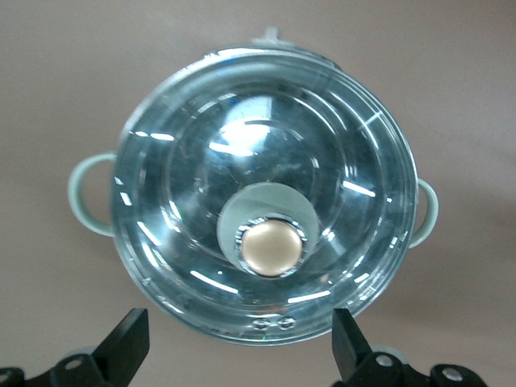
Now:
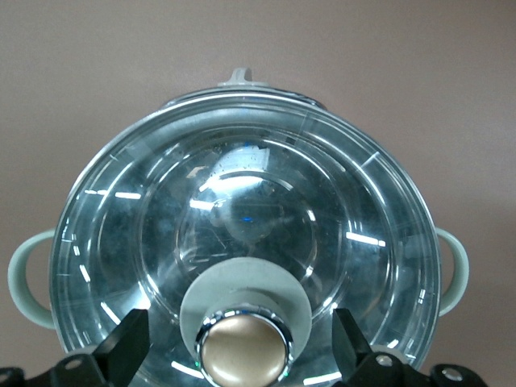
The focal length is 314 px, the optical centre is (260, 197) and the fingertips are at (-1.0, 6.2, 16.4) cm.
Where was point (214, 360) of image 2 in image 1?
[250, 253]
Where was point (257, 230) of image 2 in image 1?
[268, 173]
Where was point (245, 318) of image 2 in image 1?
[273, 223]
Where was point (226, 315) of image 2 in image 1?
[260, 221]
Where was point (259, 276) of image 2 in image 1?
[282, 196]
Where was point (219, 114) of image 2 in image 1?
[248, 69]
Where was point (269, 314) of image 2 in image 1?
[291, 220]
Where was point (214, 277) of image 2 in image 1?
[247, 196]
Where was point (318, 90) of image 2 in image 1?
[330, 53]
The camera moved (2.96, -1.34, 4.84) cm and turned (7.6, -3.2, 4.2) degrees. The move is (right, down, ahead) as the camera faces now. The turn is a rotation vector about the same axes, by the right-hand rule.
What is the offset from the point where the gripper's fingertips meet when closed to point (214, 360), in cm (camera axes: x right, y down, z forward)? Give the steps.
Match in image 1: (250, 253)
Lens distortion: small
Corrected for the turn = (250, 253) rotated by (-7.6, 3.2, -4.2) degrees = (273, 297)
Disparity in y = 297 - 360 = -63 px
Pixels from centre = 297 - 197 = 100 px
Depth = (focal length · move down - pixels from centre · move ahead) / disparity = (314 · (-1.34) - 100 · 4.84) / (-63) = (-420.76 - 484) / (-63) = -904.76 / (-63) = 14.4 cm
Right of the camera = (x - centre x) · depth / focal length = (214 - 260) · 14.4 / 314 = -2.1 cm
Down from the camera = (y - centre y) · depth / focal length = (360 - 197) · 14.4 / 314 = 7.5 cm
From the fingertips = (right, down, depth) - fingertips = (-2.1, 7.5, 14.4) - (-1.0, 6.2, 16.4) = (-1.1, 1.3, -2.0) cm
Would the fingertips close on that exact spot? maybe
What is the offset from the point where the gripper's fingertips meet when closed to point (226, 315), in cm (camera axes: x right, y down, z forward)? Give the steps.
Match in image 1: (260, 221)
Lens distortion: small
Corrected for the turn = (260, 221) rotated by (-7.6, 3.2, -4.2) degrees = (281, 263)
Disparity in x = 281 - 226 = 55 px
Pixels from centre = 281 - 260 = 21 px
Depth = (focal length · move right - pixels from centre · move ahead) / disparity = (314 · 2.96 - 21 · 4.84) / 55 = (929.44 - 101.64) / 55 = 827.8 / 55 = 15.1 cm
Right of the camera = (x - centre x) · depth / focal length = (226 - 260) · 15.1 / 314 = -1.6 cm
Down from the camera = (y - centre y) · depth / focal length = (315 - 197) · 15.1 / 314 = 5.7 cm
From the fingertips = (right, down, depth) - fingertips = (-1.6, 5.7, 15.1) - (-1.0, 6.2, 16.4) = (-0.6, -0.5, -1.3) cm
Would the fingertips close on that exact spot? yes
